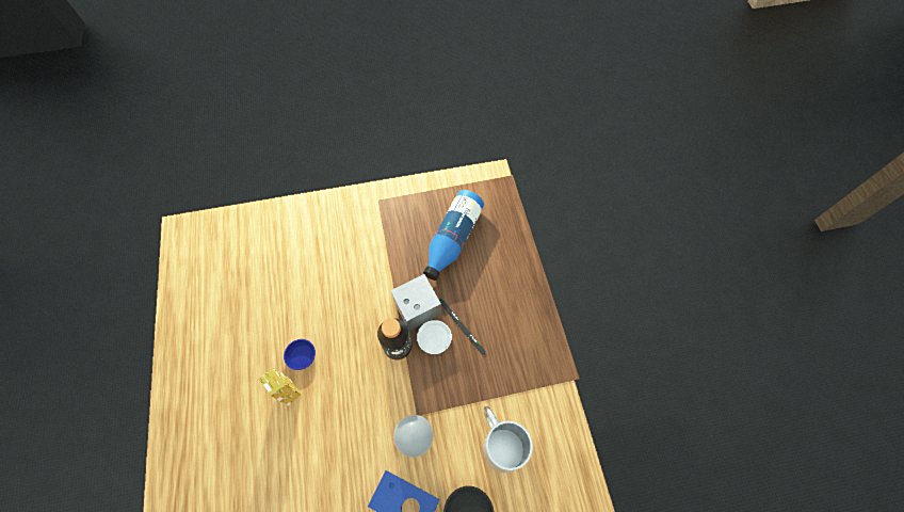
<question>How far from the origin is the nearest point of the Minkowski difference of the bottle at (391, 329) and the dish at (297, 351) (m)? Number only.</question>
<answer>0.122</answer>
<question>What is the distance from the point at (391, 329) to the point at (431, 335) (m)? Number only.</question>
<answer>0.130</answer>
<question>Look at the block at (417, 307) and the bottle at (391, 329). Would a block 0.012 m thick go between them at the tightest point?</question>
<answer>No</answer>
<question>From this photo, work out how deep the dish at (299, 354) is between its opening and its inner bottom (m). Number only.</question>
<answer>0.015</answer>
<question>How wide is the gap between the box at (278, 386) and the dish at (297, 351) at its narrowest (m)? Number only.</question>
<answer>0.015</answer>
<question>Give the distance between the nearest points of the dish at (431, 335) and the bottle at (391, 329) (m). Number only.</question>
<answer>0.011</answer>
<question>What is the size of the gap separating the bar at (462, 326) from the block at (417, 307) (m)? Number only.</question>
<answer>0.007</answer>
